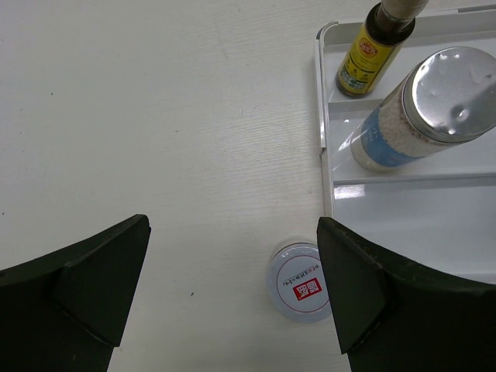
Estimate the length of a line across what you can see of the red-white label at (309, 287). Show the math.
Real span ≈ 2.0 cm
Edges: (295, 294), (318, 284)
Span in the image = √((318 - 295)² + (294 - 284)²) = 25 px
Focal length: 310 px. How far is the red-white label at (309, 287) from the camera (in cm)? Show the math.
Depth = focal length × real span / span in the image = 310 × 2.0 / 25 = 24.8 cm
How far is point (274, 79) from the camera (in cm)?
36.2
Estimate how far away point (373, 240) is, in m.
0.323
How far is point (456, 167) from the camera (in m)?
0.322
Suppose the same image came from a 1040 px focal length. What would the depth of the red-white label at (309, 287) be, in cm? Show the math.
Depth = focal length × real span / span in the image = 1040 × 2.0 / 25 = 83.2 cm
